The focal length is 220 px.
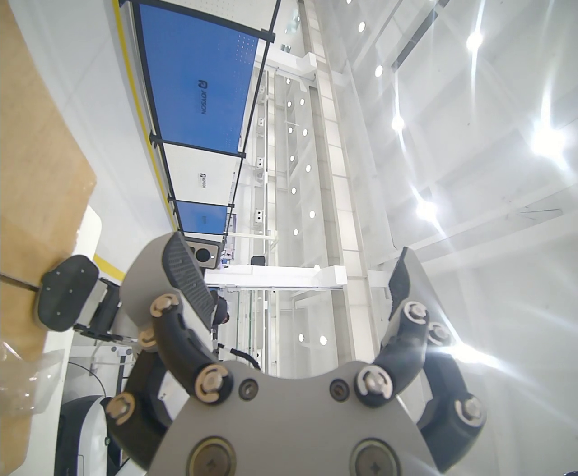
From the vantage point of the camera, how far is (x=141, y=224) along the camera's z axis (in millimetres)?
2750

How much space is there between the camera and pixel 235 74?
2.004 metres

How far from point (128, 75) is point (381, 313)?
8056mm

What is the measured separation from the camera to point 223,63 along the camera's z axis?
190.5cm

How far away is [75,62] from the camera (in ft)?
3.694

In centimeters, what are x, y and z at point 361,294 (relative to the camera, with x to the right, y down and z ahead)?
(231.1, 195.9, 743.8)

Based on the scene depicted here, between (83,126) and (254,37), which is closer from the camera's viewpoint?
(83,126)

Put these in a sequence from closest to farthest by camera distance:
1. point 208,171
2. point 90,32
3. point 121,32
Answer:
point 90,32 < point 121,32 < point 208,171

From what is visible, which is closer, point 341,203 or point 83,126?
point 83,126

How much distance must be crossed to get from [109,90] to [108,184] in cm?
74.2

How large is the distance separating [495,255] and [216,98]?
18.269ft

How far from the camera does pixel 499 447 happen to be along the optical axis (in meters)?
3.597

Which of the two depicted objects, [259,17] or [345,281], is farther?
[345,281]

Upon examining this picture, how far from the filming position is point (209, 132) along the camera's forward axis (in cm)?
261.1

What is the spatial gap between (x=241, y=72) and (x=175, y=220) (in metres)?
3.487

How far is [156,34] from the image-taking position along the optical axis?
1.652 metres

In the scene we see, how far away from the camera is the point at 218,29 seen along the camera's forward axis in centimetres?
166.3

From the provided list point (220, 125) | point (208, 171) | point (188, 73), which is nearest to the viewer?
point (188, 73)

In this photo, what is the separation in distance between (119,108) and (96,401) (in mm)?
2242

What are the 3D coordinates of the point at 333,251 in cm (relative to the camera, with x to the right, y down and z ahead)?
(153.3, 54.7, 858.4)

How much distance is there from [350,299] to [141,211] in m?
6.445

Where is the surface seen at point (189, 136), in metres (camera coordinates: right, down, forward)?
(-1.328, -1.280, 2.654)

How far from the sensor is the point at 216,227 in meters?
4.942
